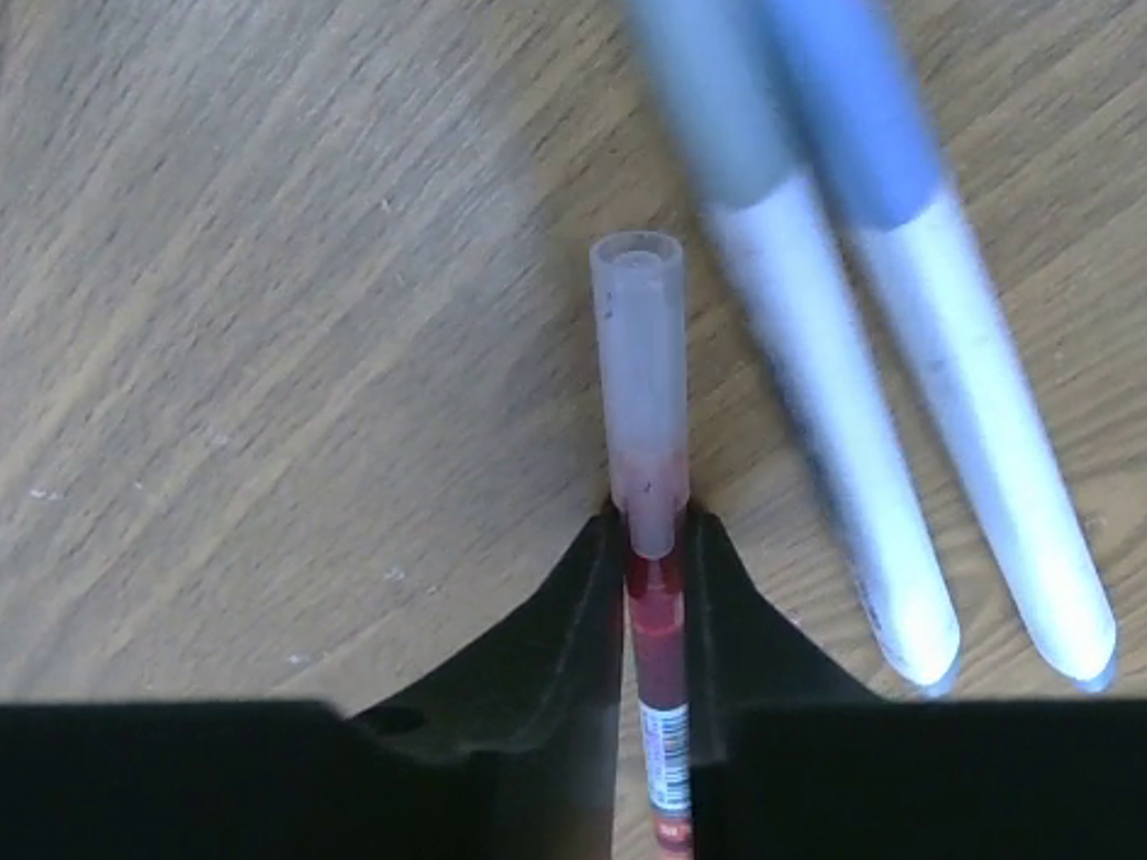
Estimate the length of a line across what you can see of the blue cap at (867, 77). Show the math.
Actual size ≈ 1.4 cm
Edge pixels: (795, 106), (907, 62)
Apparent size = √((907 - 795)² + (106 - 62)²) = 120 px
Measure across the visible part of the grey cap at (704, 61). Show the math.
Actual size ≈ 1.3 cm
Edge pixels: (651, 78), (760, 44)
Apparent size = √((760 - 651)² + (78 - 44)²) = 114 px
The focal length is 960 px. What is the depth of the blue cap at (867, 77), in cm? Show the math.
Distance = focal length × actual size / apparent size = 960 × 1.4 / 120 = 11.2 cm
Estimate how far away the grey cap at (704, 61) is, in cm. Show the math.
Distance = focal length × actual size / apparent size = 960 × 1.3 / 114 = 10.9 cm
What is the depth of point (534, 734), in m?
0.068
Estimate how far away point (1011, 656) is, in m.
0.167
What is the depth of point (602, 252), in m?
0.117
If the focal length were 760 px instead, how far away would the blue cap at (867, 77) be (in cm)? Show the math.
Distance = focal length × actual size / apparent size = 760 × 1.4 / 120 = 8.9 cm
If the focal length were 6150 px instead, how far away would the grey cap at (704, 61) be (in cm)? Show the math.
Distance = focal length × actual size / apparent size = 6150 × 1.3 / 114 = 70.1 cm
